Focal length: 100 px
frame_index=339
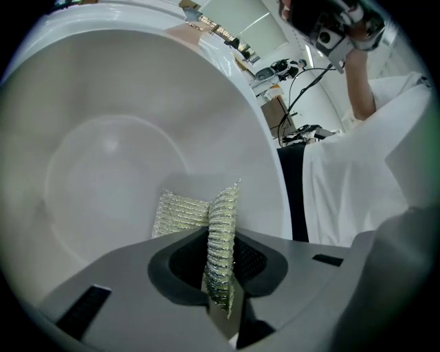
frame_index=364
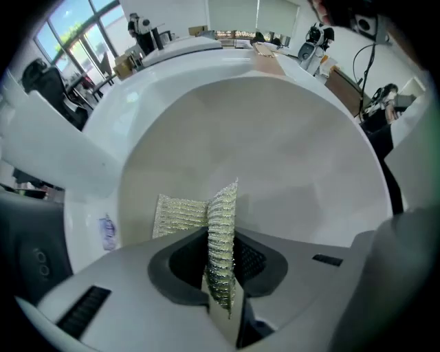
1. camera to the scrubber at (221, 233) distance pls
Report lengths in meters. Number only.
0.08
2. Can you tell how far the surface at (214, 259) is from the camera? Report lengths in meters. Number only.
0.08
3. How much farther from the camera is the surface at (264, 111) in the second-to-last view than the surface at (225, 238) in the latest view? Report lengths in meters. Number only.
2.11
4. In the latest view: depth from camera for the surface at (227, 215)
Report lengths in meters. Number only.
0.09
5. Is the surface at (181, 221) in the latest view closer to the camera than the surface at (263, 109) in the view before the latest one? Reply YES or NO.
YES.
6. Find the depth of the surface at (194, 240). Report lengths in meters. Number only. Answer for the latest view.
0.08
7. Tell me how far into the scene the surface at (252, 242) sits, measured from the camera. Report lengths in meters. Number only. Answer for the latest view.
0.07
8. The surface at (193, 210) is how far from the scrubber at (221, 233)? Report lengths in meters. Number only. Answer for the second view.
0.04
